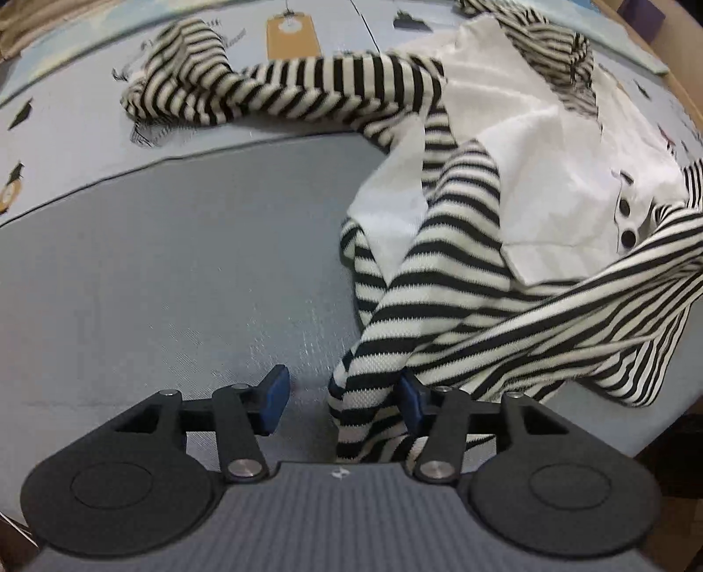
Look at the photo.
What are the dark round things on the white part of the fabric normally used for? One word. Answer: Fastening
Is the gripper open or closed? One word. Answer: Open
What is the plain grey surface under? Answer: The plain grey surface is under the striped garment.
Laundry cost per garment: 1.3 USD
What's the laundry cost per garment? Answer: The laundry cost is 1.3 USD per garment.
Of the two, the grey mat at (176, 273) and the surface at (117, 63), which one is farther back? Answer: For the grey mat at (176, 273) versus the surface at (117, 63), the deeper object is the surface at (117, 63).
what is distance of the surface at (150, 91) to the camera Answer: From the viewpoint of this photo, the surface at (150, 91) is 209 mm away.
